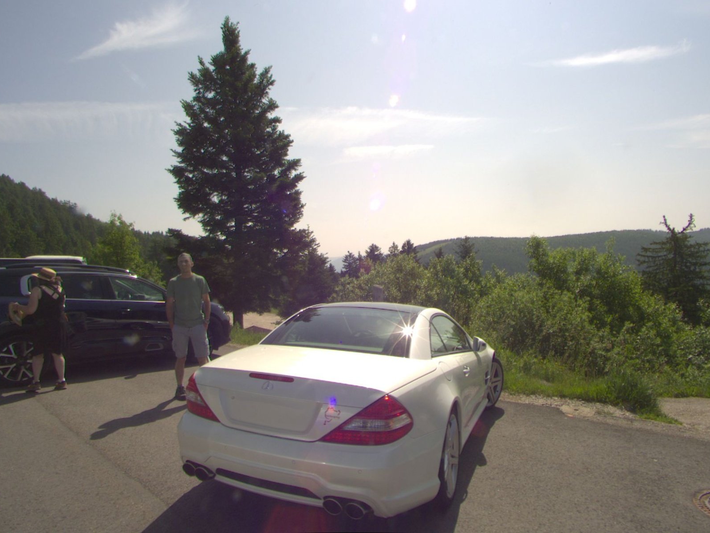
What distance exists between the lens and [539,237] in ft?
53.7

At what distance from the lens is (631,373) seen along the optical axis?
1138 cm

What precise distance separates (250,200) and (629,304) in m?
14.3

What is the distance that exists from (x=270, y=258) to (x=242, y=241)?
2.14 metres

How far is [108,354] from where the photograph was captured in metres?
6.82

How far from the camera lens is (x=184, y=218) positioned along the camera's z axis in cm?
1863

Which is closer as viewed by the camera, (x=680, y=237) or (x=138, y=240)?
(x=138, y=240)

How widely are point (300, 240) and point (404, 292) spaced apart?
21.1 feet

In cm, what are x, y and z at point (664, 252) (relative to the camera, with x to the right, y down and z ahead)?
(3704, -165, 5276)

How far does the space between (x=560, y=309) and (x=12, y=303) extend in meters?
12.2

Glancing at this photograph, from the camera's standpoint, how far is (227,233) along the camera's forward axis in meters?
16.1

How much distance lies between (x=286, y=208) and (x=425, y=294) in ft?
27.0

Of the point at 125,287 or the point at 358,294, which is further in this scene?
the point at 358,294

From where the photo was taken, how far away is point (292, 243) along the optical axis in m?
17.8

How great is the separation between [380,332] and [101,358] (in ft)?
17.6

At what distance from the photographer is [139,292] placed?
875 centimetres

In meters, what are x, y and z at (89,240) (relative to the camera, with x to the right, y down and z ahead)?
(-21.17, -1.95, 34.49)

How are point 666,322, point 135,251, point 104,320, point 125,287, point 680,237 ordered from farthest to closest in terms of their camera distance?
point 680,237 > point 135,251 > point 666,322 > point 125,287 > point 104,320

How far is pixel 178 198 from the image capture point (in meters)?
17.0

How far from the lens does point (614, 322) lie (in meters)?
14.8

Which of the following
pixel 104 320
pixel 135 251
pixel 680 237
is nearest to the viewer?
pixel 104 320

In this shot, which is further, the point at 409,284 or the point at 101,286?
the point at 409,284

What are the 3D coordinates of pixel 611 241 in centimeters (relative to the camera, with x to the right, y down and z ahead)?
(909, -86, 1560)
